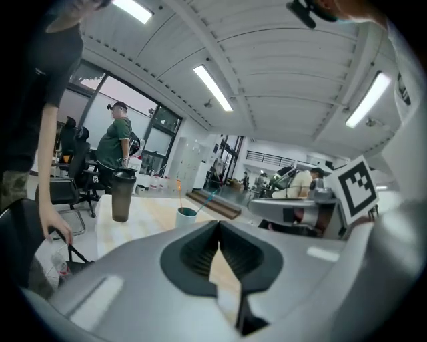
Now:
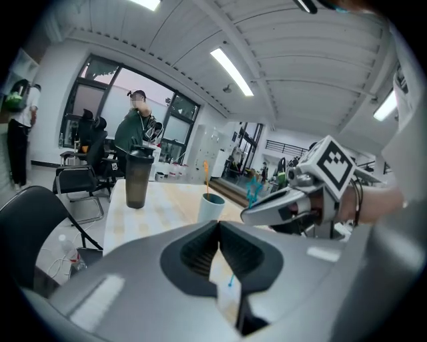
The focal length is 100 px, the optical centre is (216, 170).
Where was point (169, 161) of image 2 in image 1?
[150, 174]
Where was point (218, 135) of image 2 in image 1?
[199, 147]
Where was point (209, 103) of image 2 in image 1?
[191, 116]
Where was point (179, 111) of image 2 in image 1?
[162, 122]
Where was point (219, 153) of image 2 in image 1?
[200, 164]
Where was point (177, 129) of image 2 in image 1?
[159, 140]
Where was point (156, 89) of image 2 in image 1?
[140, 99]
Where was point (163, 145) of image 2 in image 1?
[144, 157]
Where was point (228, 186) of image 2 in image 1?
[210, 197]
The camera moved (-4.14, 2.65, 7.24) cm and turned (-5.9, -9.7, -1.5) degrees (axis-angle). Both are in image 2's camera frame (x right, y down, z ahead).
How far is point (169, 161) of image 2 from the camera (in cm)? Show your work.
Same point in image 1: (150, 174)
Lens distortion: too large to triangulate
Estimated depth: about 291.9 cm
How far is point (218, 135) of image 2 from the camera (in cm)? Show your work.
Same point in image 1: (199, 147)
Lens distortion: small
Corrected for the turn = (199, 147) rotated by (5.9, 9.7, 1.5) degrees = (217, 136)
Parallax in x = 217 - 218 = -1 px, too small to triangulate
Estimated depth: about 323.1 cm
